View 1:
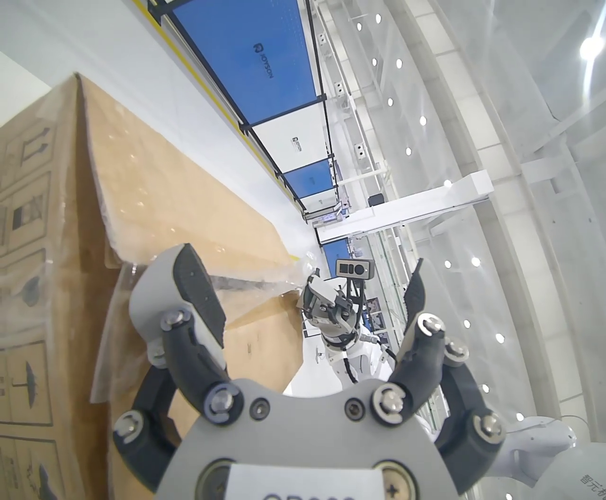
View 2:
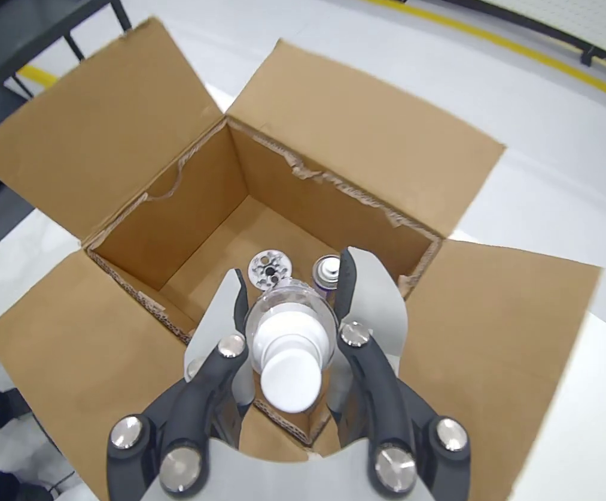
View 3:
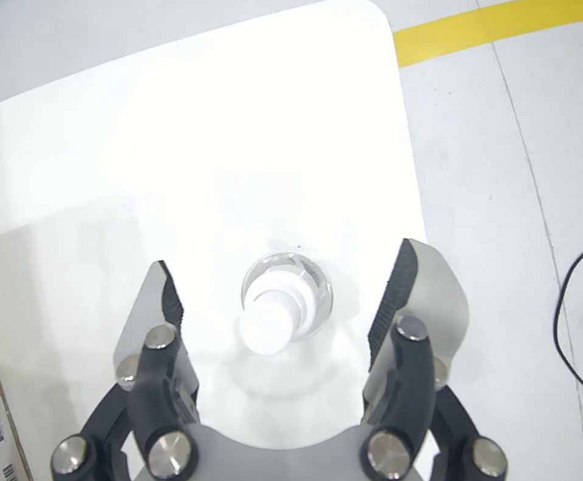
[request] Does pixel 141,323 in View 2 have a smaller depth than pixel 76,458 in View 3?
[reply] no
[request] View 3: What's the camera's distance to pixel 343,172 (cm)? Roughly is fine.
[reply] 21 cm
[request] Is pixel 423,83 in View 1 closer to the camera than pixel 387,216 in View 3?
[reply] no
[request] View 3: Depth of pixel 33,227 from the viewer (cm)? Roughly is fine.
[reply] 23 cm
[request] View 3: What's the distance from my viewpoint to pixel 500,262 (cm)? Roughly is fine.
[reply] 70 cm
